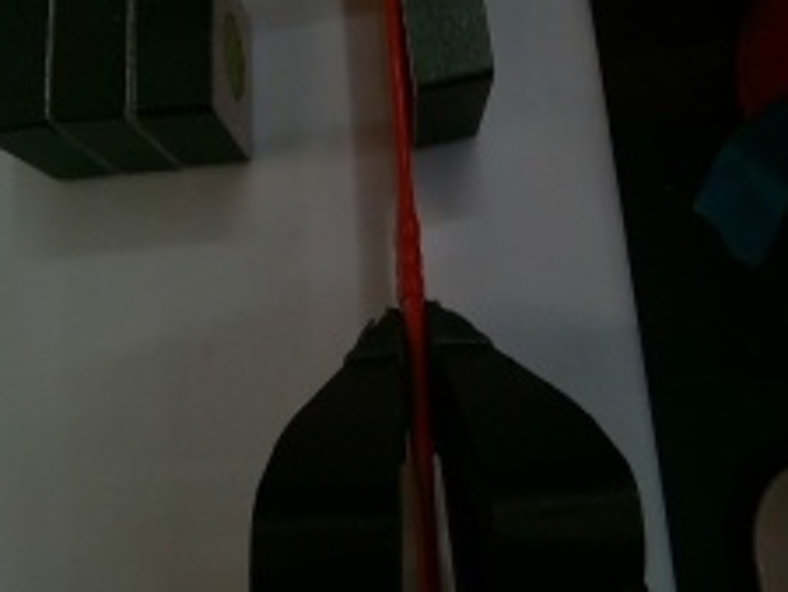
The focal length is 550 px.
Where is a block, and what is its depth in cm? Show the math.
Position in the image: (446, 19)
Edge pixels: (408, 30), (485, 23)
Span in the image = sqrt((485 - 408)^2 + (30 - 23)^2) = 77 px
Actual span ≈ 2.0 cm
Depth = focal length * actual span / span in the image = 550 * 2.0 / 77 = 14.3 cm
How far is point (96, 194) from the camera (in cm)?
18.5
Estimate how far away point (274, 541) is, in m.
0.071
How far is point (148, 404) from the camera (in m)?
0.177
